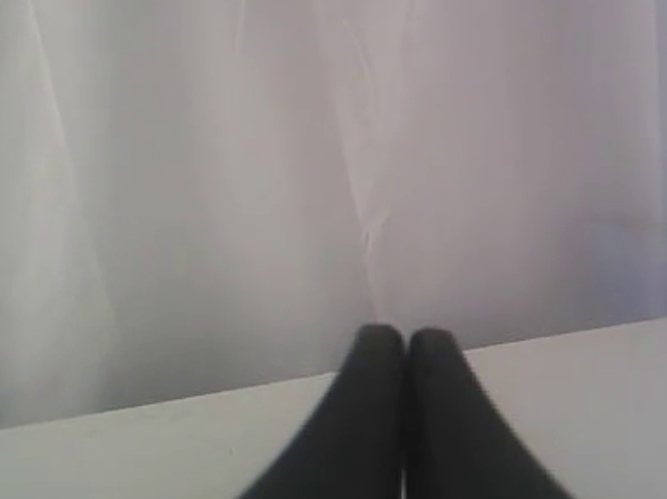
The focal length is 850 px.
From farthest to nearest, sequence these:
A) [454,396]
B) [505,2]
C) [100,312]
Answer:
1. [100,312]
2. [505,2]
3. [454,396]

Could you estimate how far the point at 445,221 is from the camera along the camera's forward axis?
2.399ft

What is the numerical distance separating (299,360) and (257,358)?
3.7cm

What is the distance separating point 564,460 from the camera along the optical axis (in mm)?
567

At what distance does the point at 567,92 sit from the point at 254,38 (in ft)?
0.857

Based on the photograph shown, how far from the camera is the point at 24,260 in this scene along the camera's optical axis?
764 mm

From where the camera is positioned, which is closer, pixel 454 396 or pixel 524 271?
pixel 454 396

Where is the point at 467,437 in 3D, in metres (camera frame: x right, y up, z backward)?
(0.013, -0.018, -0.083)

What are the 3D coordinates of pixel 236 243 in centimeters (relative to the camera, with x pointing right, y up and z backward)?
(-8.3, 0.6, -74.7)

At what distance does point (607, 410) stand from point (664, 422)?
1.64 inches

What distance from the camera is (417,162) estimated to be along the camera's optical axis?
712mm

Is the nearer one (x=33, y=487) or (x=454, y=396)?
(x=454, y=396)

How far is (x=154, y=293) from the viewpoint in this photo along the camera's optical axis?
76.9cm

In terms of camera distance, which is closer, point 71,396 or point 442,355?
point 442,355

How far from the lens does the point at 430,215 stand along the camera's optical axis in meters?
0.730

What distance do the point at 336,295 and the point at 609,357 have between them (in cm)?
23.6

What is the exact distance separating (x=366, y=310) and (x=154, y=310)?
690mm

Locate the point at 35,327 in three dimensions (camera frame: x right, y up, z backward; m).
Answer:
(-0.260, -0.066, -0.788)

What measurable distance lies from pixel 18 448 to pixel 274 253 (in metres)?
0.259

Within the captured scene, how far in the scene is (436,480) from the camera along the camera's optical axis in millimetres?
78

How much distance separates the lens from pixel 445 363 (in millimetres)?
94

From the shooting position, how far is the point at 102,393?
80.7cm

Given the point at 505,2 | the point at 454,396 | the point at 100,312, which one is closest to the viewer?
the point at 454,396
